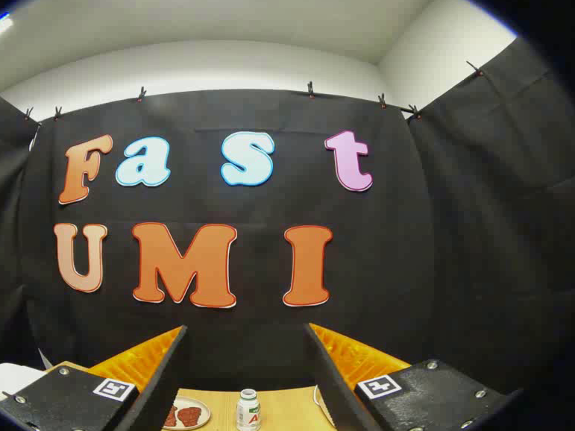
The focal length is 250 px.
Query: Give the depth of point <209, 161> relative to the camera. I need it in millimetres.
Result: 814 mm
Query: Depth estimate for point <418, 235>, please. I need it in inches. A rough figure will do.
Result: 36 in
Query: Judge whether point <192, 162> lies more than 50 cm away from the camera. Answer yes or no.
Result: yes
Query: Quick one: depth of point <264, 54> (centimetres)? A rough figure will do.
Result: 171 cm
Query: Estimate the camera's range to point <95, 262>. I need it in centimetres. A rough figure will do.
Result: 64 cm
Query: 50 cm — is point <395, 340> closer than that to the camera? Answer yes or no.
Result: no
